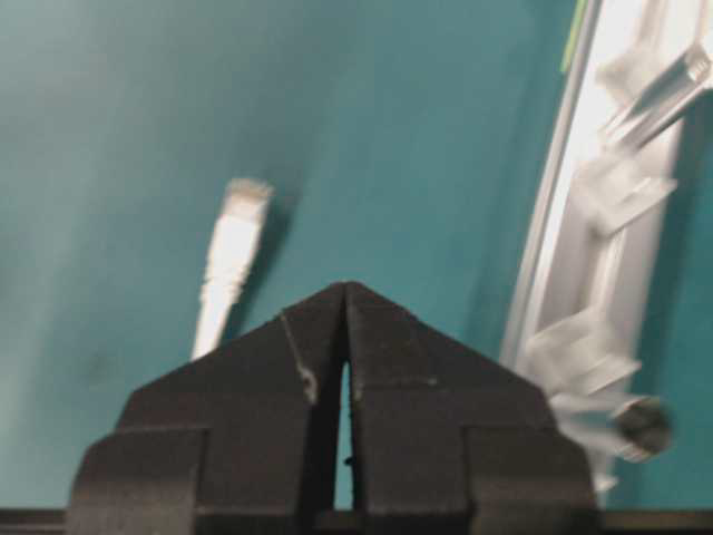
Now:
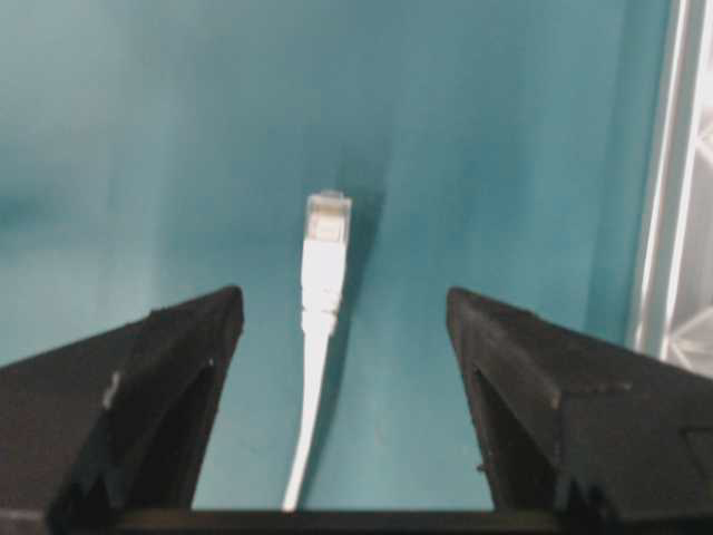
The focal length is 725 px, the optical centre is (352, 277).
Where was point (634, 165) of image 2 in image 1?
[524, 200]
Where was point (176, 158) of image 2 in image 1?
[118, 131]
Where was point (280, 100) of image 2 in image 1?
[223, 97]
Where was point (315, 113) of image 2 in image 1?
[253, 112]
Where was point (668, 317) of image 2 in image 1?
[536, 316]
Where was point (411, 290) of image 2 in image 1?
[313, 281]
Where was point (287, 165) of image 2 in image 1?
[220, 153]
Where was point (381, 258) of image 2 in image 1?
[290, 248]
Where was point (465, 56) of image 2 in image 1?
[391, 87]
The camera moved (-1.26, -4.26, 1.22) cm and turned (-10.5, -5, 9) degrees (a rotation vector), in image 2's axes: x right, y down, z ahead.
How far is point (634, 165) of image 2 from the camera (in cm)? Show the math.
Match in image 1: (524, 200)
Lens distortion: small
With the camera's turn undone = (524, 200) rotated by (10.5, 5, -9) degrees = (575, 25)
Parallax in y = 25 - 165 = -140 px
Pixels from centre = 25 - 277 = -252 px
Depth = (focal length * move down - pixels from centre * move ahead) / parallax = (725 * (-4.26) - (-252) * 1.22) / (-140) = (-3088.5 - (-307.44)) / (-140) = -2781.06 / (-140) = 19.9 cm
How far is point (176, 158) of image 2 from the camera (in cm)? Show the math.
Match in image 1: (118, 131)
Lens distortion: small
With the camera's turn undone = (118, 131) rotated by (10.5, 5, -9) degrees = (145, 28)
Parallax in y = 28 - 158 = -130 px
Pixels from centre = 28 - 277 = -249 px
Depth = (focal length * move down - pixels from centre * move ahead) / parallax = (725 * (-4.26) - (-249) * 1.22) / (-130) = (-3088.5 - (-303.78)) / (-130) = -2784.72 / (-130) = 21.4 cm
